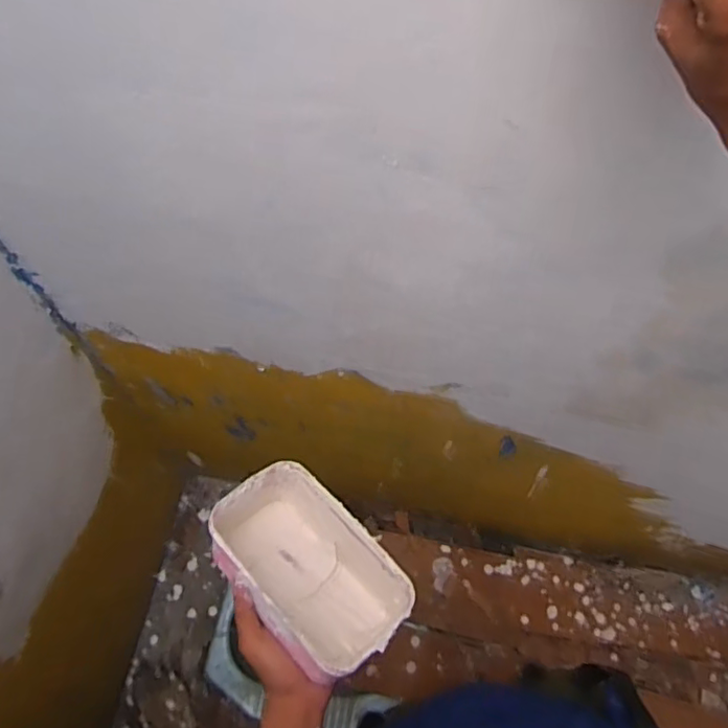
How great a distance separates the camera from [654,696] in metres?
1.492

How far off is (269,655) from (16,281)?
0.608 m

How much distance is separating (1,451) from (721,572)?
1613 mm

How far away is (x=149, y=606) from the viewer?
147.1cm

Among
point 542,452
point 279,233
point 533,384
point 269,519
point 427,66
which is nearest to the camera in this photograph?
point 427,66

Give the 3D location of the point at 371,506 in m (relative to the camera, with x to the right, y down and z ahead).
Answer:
(0.020, 0.365, 1.590)

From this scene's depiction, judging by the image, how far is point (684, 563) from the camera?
5.065 ft

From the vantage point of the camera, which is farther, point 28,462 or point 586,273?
point 28,462

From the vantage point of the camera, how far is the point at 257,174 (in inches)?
24.96

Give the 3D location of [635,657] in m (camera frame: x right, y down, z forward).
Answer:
(0.659, 0.712, 1.509)

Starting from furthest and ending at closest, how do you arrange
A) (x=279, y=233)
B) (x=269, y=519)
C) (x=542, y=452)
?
(x=542, y=452), (x=279, y=233), (x=269, y=519)

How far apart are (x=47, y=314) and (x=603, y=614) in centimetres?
141.9

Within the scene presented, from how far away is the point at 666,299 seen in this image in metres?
0.671

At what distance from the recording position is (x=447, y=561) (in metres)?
1.487

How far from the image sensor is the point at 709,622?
1553 millimetres

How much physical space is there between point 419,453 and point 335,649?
0.640m

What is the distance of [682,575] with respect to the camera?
1565 millimetres

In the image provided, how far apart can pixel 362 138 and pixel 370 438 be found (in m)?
0.749

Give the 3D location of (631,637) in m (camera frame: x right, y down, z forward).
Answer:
(0.656, 0.671, 1.525)

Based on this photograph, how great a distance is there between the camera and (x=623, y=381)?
81.0cm

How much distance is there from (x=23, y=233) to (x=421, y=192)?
550mm

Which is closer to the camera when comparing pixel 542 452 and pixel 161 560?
pixel 542 452

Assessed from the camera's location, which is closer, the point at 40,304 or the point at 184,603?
the point at 40,304
